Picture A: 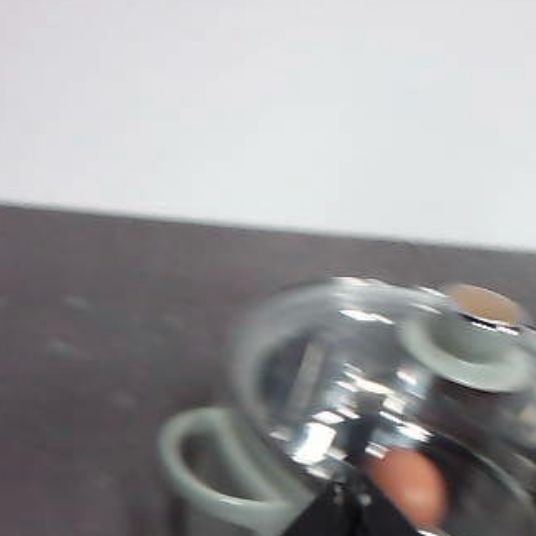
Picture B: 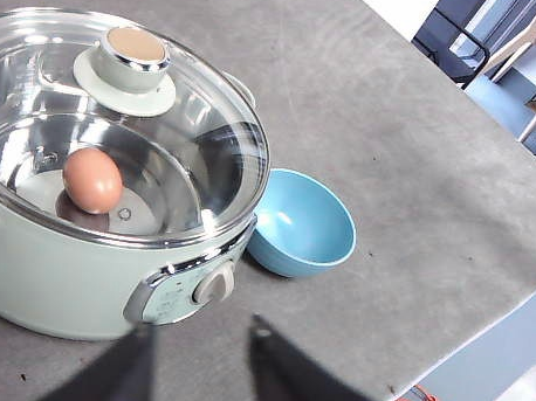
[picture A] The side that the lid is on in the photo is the right.
